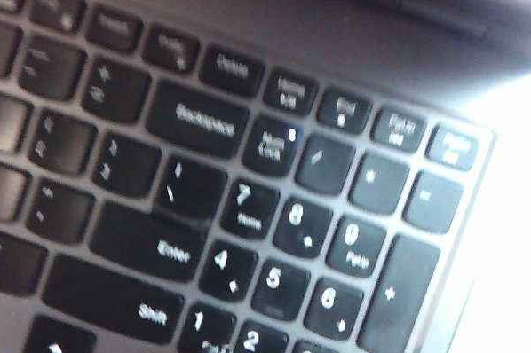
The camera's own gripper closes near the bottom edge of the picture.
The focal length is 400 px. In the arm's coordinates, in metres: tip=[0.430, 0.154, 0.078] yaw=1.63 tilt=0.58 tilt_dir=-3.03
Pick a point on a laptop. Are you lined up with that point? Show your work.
Laptop: pixel (241, 164)
Going straight down, the gripper lands at: (222, 325)
Gap right in the picture ≈ 0.005 m
Gap up in the picture ≈ 0.045 m
Picture right, in the arm's axes = (cos(yaw), sin(yaw)) = (cos(1.63), sin(1.63)) = (-0.059, 0.998)
Picture up, in the arm's axes = (-sin(yaw), cos(yaw)) = (-0.998, -0.059)
Move = gap right * picture right + gap up * picture up = 0.005 * (-0.059, 0.998) + 0.045 * (-0.998, -0.059) = (-0.045, 0.002) m
Target = tip + move = (0.430, 0.154) + (-0.045, 0.002) = (0.385, 0.156) m
Distance to move = sqrt((-0.045)^2 + 0.002^2) = 0.045 m
Lined up (within 0.02 m)? 0.045 >= 0.02, so no
